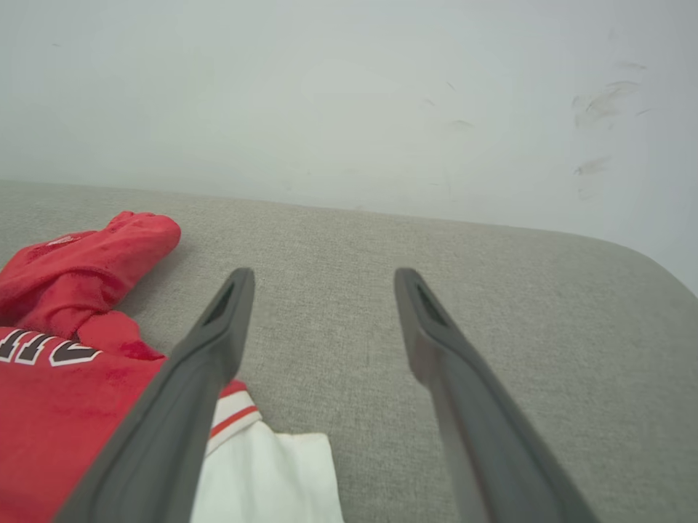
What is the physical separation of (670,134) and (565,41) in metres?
0.22

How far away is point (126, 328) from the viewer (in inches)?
7.97

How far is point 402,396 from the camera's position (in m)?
0.22

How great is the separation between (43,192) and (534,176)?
717mm

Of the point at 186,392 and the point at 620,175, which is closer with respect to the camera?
the point at 186,392

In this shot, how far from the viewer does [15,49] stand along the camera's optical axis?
527 mm

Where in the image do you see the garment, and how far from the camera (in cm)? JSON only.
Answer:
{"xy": [3, 377], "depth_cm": 16.9}

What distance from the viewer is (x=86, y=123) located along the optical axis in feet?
1.94

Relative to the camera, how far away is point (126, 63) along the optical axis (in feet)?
1.74

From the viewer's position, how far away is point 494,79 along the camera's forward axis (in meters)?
0.51

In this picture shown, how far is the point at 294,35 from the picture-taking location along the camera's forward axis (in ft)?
1.62

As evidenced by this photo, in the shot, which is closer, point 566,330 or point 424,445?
point 424,445

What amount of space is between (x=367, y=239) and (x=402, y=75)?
0.958 feet

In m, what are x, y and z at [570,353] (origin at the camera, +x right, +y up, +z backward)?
(0.160, -0.067, -0.266)

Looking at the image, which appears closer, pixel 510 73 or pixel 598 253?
pixel 598 253

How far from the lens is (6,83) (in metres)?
0.56

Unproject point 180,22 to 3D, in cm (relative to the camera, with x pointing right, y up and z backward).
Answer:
(-24.8, 35.5, -49.4)

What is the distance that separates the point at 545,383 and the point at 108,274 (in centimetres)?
29.7
